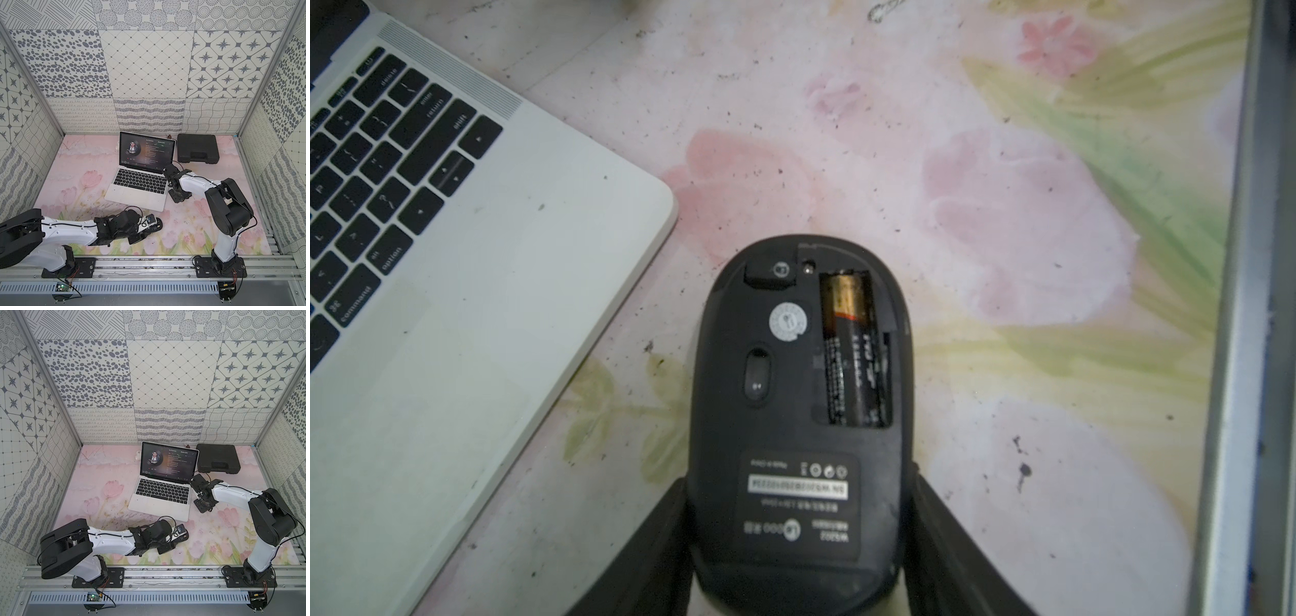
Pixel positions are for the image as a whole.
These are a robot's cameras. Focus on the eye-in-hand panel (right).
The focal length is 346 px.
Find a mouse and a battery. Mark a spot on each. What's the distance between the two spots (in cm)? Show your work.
Mouse: at (780, 425), depth ≈ 8.4 cm
Battery: at (848, 352), depth ≈ 9.2 cm
Offset across the image ≈ 2.4 cm
Depth offset = 9.2 - 8.4 = 0.8 cm
Straight-line distance = sqrt(offset across the image^2 + depth offset^2) = sqrt(2.4^2 + 0.8^2) = 2.5 cm
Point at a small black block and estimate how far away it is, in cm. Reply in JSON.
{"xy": [770, 270], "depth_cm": 9.9}
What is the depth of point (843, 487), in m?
0.079
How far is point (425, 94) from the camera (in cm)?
16.2
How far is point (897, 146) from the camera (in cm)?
13.6
